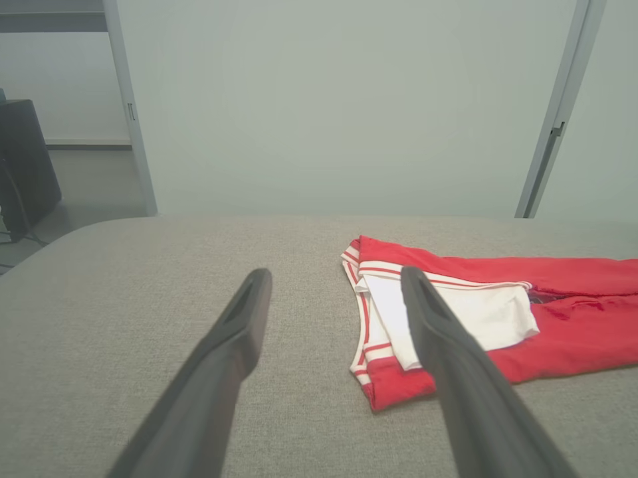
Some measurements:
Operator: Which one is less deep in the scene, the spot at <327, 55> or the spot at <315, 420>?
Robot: The spot at <315, 420>.
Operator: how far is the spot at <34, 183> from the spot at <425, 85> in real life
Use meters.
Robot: Around 1.671 metres.
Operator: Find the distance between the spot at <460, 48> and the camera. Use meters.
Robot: Around 0.707 metres.
